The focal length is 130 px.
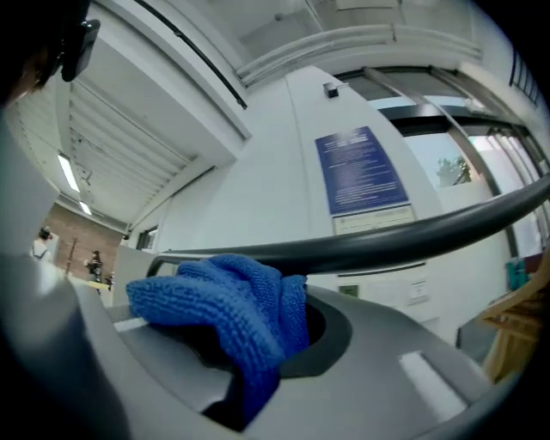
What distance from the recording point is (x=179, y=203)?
50.88 inches

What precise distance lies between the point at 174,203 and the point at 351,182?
1845mm

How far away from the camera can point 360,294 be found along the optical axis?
317mm

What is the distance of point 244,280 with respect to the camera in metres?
0.079

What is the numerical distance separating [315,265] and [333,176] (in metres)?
0.512

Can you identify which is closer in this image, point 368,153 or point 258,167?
point 368,153

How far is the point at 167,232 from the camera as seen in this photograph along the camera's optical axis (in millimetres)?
1216

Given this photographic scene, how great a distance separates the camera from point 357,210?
16.29 inches

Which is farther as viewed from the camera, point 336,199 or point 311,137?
point 311,137

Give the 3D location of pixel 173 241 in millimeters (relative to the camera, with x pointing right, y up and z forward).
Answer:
(-975, -225, 1048)

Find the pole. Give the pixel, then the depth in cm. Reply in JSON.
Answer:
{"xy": [388, 244], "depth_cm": 6.9}

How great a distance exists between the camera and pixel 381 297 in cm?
28.2

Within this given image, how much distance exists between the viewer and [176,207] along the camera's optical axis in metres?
1.299

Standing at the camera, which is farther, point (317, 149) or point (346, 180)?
point (317, 149)

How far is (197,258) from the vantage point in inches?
5.32

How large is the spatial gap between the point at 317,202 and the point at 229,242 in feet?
1.608

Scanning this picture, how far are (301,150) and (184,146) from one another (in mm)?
1236

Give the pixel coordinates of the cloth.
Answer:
[224, 301]

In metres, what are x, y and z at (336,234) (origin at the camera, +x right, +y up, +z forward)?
(0.214, -0.055, 0.425)
